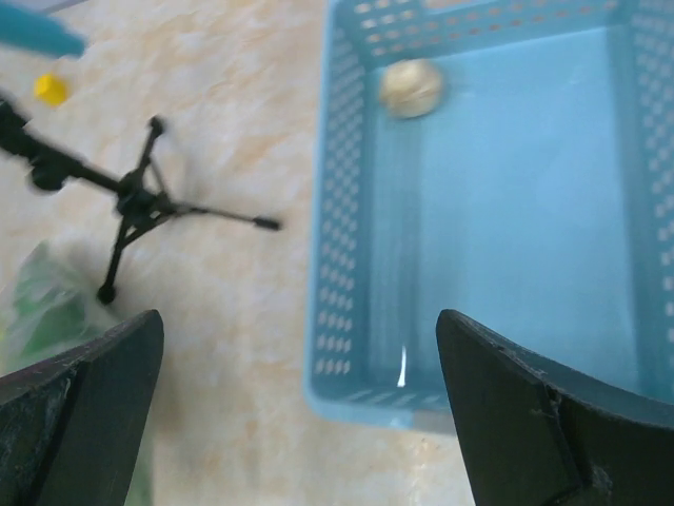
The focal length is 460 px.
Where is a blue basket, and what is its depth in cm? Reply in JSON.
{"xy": [339, 211], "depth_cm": 32.1}
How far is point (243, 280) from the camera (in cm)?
40.1
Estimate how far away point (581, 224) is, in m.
0.307
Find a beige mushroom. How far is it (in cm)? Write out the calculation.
Location: (411, 89)
Opposite edges: (379, 89), (443, 89)
Size in pixels = 443 − 379 = 64 px
Actual size ≈ 4.8 cm
Depth = focal length × actual size / size in pixels = 460 × 4.8 / 64 = 34.5 cm
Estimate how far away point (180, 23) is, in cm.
50.9
